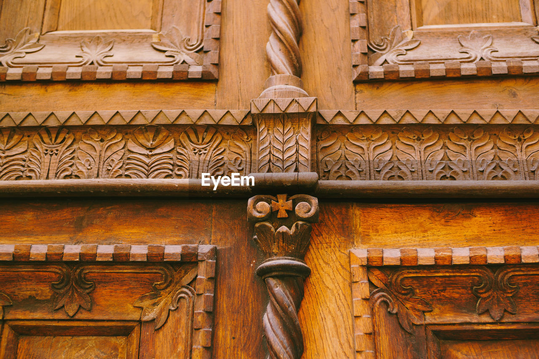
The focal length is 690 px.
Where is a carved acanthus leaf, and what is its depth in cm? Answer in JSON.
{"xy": [398, 301], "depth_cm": 119.1}
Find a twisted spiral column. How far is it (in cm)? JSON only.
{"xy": [283, 305], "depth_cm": 113.0}
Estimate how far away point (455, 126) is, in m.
1.272
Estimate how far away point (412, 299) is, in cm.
119.4
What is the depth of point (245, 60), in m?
1.353
